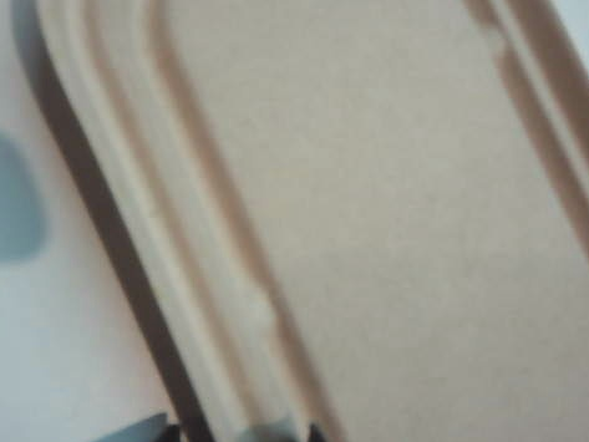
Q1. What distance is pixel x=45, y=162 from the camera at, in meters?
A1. Its depth is about 0.107 m.

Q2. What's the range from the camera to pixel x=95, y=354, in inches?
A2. Around 4.1 in.

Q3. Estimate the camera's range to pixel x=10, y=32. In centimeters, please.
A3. I'd say 10.9 cm.

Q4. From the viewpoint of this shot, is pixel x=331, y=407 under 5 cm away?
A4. No

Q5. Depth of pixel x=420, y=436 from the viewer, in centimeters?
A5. 11.8 cm from the camera.

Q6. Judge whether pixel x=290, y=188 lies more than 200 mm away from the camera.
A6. No

